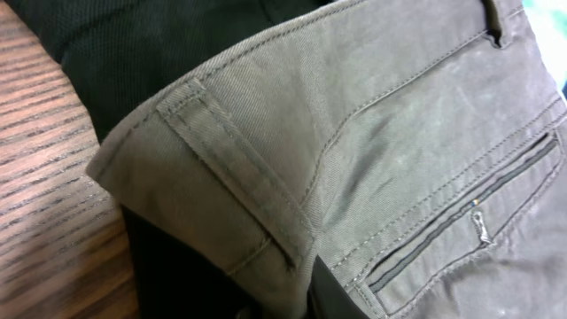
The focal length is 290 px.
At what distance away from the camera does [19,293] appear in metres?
0.082

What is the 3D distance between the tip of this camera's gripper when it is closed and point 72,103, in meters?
0.089

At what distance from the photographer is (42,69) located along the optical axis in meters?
0.094

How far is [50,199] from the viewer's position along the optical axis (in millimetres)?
90

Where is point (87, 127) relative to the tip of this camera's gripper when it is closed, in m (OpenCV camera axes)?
(-0.066, -0.045, 0.003)

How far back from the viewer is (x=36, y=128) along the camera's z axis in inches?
3.58

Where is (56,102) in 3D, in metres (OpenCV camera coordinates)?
(-0.075, -0.019, 0.095)

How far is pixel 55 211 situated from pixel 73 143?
0.022 metres

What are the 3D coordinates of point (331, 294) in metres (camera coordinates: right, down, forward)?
(0.011, 0.030, 0.062)

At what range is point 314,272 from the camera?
73 millimetres

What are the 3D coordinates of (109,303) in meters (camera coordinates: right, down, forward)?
(-0.055, 0.047, 0.091)

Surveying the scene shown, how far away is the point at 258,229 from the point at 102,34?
7.3 cm

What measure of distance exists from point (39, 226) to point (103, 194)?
0.019 m

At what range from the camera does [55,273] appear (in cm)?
8.7

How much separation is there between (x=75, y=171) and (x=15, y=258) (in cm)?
2.9

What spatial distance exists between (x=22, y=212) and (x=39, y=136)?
0.024m

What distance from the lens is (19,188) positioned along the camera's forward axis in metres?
0.087

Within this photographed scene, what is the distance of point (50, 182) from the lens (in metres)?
0.090

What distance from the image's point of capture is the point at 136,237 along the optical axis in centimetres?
9.2
